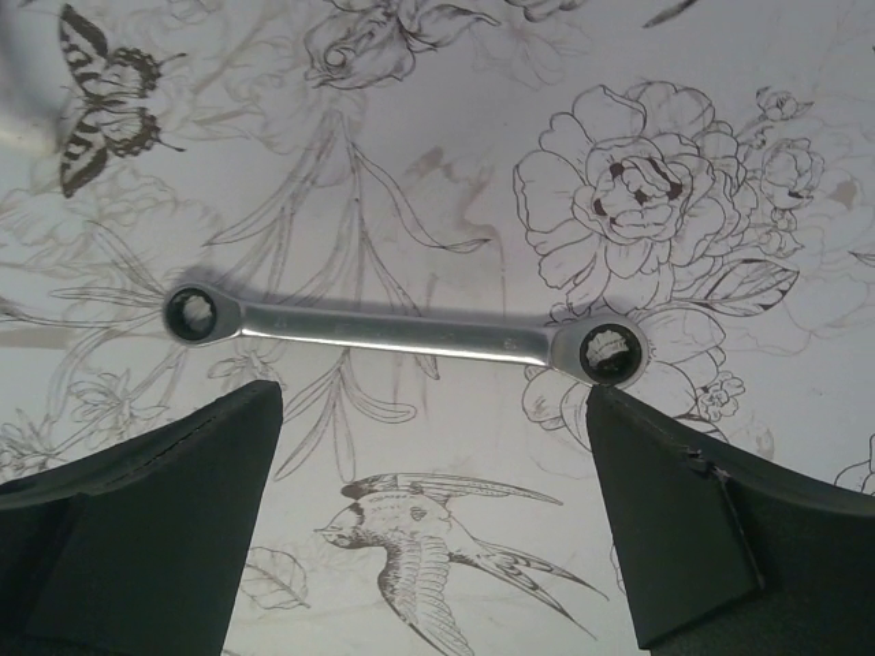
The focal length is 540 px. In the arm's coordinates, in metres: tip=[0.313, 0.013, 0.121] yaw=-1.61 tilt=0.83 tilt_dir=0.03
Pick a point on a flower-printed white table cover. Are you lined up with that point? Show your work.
Flower-printed white table cover: pixel (533, 163)
Where the gripper would land if lowered vertically: (446, 357)
Gap right in the picture ≈ 0.040 m
Gap up in the picture ≈ 0.092 m
Picture right, in the arm's axes = (cos(yaw), sin(yaw)) = (cos(-1.61), sin(-1.61)) = (-0.039, -0.999)
Picture up, in the arm's axes = (-sin(yaw), cos(yaw)) = (0.999, -0.039)
Move = gap right × picture right + gap up × picture up = 0.040 × (-0.039, -0.999) + 0.092 × (0.999, -0.039) = (0.090, -0.044) m
New position = tip + move = (0.313, 0.013) + (0.090, -0.044) = (0.403, -0.031) m
Length of the move = √(0.090² + (-0.044)²) = 0.100 m
Lined up (within 0.02 m)? 0.100 ≥ 0.02, so no
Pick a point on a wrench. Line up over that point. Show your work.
Wrench: pixel (594, 349)
Where the gripper would land if lowered vertically: (446, 357)
Gap right in the picture ≈ 0.070 m
Gap up in the picture ≈ 0.004 m
Picture right, in the arm's axes = (cos(yaw), sin(yaw)) = (cos(-1.61), sin(-1.61)) = (-0.039, -0.999)
Picture up, in the arm's axes = (-sin(yaw), cos(yaw)) = (0.999, -0.039)
Move = gap right × picture right + gap up × picture up = 0.070 × (-0.039, -0.999) + 0.004 × (0.999, -0.039) = (0.001, -0.070) m
New position = tip + move = (0.313, 0.013) + (0.001, -0.070) = (0.314, -0.057) m
Length of the move = √(0.001² + (-0.070)²) = 0.070 m
Lined up already (within 0.02 m)? 0.070 ≥ 0.02, so no
